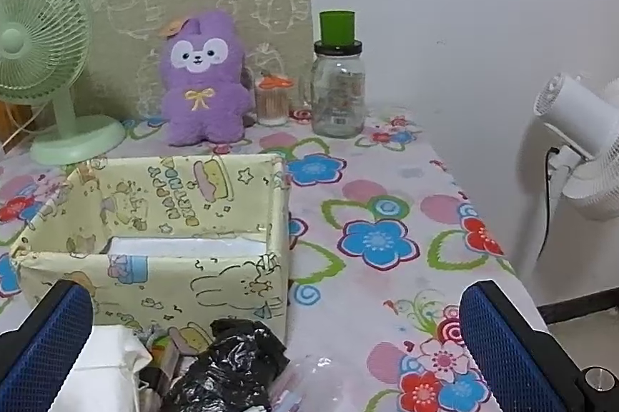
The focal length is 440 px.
Q: Tell me if the purple plush toy is wider than 60 mm.
(A) No
(B) Yes
A: (B) Yes
Q: Report the depth value at the purple plush toy.
(A) 1275 mm
(B) 2482 mm
(C) 655 mm
A: (C) 655 mm
Q: Of the pale yellow cartoon-print box and the green desk fan, which sits deeper in the scene?
(A) the green desk fan
(B) the pale yellow cartoon-print box
A: (A) the green desk fan
